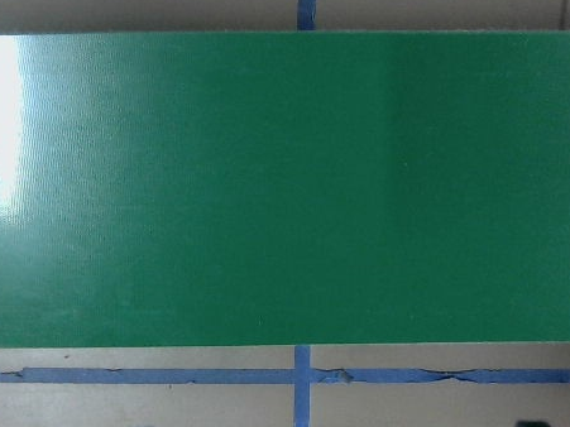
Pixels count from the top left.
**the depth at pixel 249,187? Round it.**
28 cm

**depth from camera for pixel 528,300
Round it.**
29 cm

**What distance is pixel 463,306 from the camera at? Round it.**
29 cm

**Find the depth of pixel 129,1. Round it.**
33 cm

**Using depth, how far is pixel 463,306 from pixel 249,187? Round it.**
12 cm

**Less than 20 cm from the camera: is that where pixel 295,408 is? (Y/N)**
N

